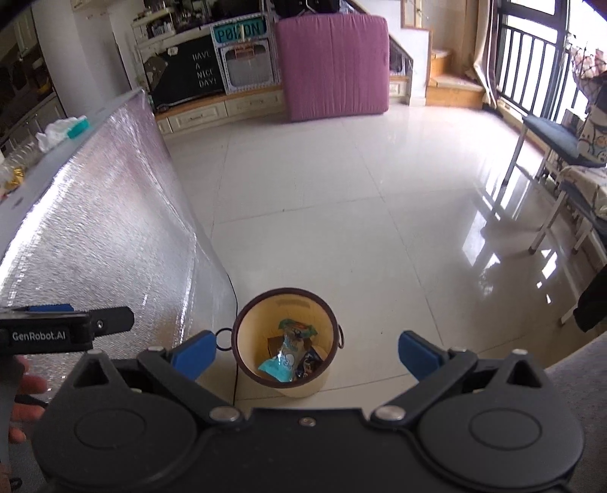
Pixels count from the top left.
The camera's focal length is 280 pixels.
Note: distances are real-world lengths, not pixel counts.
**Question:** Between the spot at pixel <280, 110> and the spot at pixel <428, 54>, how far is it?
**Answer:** roughly 128cm

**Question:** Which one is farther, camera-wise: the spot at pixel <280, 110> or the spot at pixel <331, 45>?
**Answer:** the spot at pixel <280, 110>

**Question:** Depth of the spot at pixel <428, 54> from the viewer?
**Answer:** roughly 160cm

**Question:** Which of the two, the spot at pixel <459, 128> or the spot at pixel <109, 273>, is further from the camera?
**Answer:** the spot at pixel <459, 128>

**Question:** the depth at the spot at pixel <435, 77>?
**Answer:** roughly 185cm

